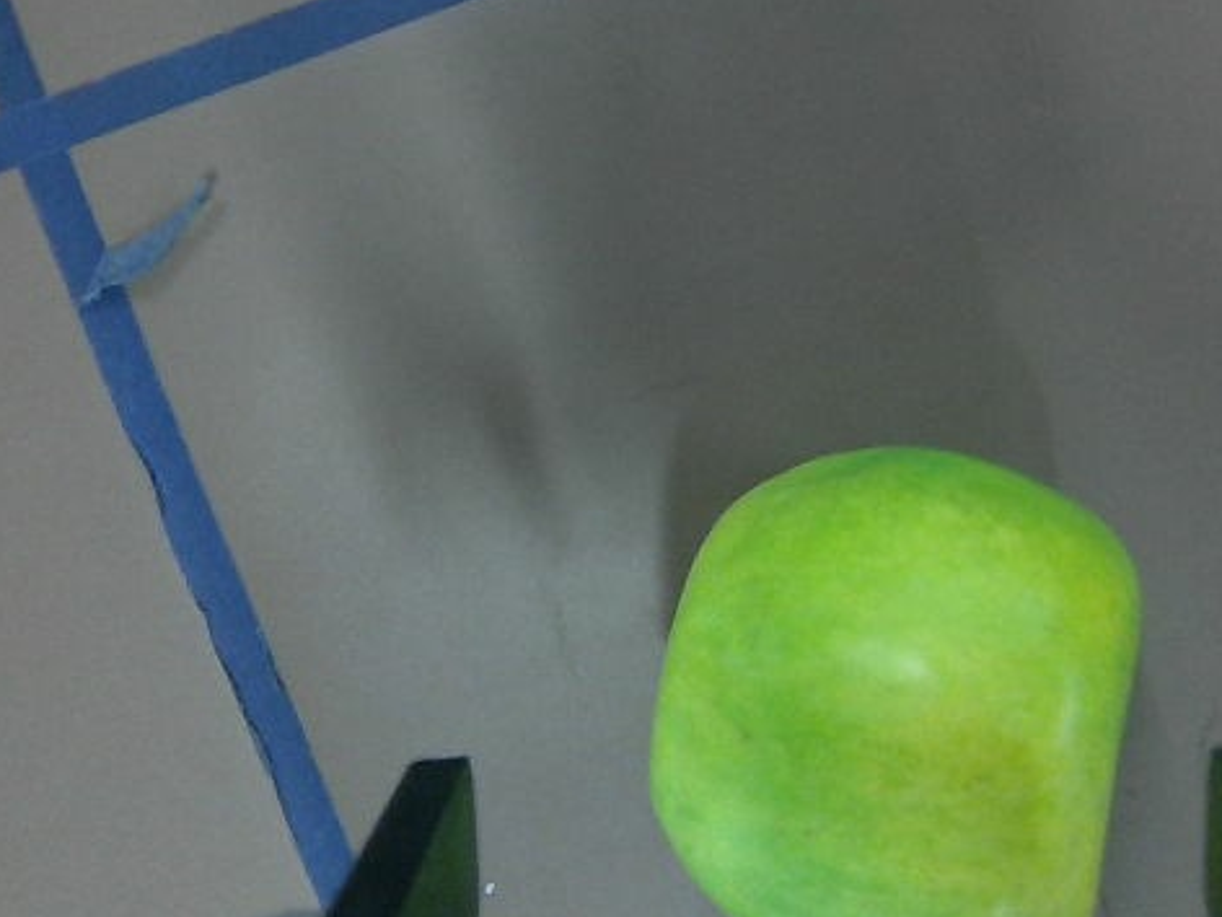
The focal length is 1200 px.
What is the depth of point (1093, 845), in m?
0.187
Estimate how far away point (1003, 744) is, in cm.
17.5
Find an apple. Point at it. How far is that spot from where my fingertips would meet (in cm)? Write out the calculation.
Where the fingertips would meet: at (832, 780), depth ≈ 16.0 cm
Apple: at (907, 628), depth ≈ 17.6 cm
Ahead = object depth − fingertip depth = 17.6 − 16.0 = 1.6 cm
Right of the fingertips ≈ 1.2 cm
Down from the fingertips ≈ -1.7 cm
Straight-line distance = √(ahead² + right² + down²) = √(1.6² + 1.2² + (-1.7)²) = 2.6 cm
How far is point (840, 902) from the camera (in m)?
0.175
